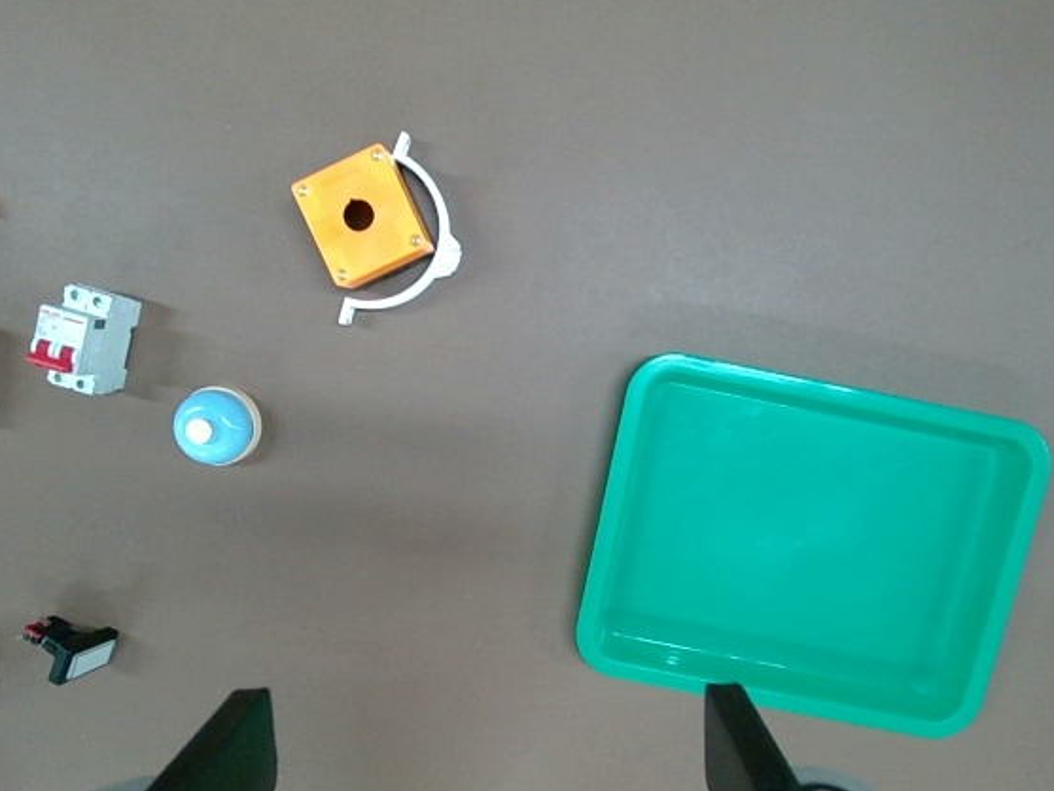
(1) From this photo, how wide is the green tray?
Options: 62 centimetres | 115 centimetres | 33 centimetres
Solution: 33 centimetres
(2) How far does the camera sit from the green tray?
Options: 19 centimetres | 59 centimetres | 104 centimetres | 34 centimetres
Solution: 59 centimetres
